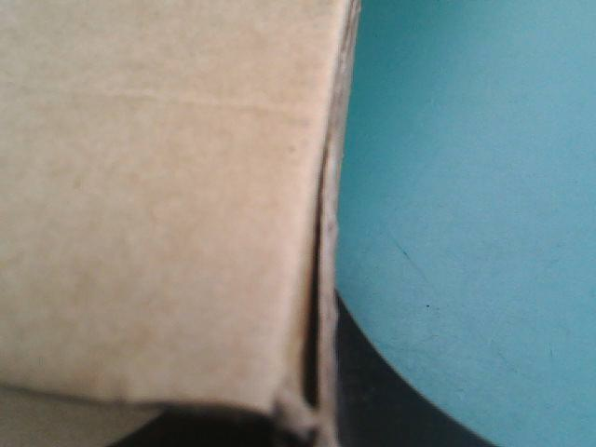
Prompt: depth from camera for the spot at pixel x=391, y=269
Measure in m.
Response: 0.242

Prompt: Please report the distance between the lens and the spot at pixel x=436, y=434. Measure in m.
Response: 0.062

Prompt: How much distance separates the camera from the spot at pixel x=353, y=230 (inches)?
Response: 10.0

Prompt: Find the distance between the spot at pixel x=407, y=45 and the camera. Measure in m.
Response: 0.298

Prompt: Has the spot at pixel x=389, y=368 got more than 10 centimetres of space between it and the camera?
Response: Nope.

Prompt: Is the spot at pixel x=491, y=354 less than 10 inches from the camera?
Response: Yep.

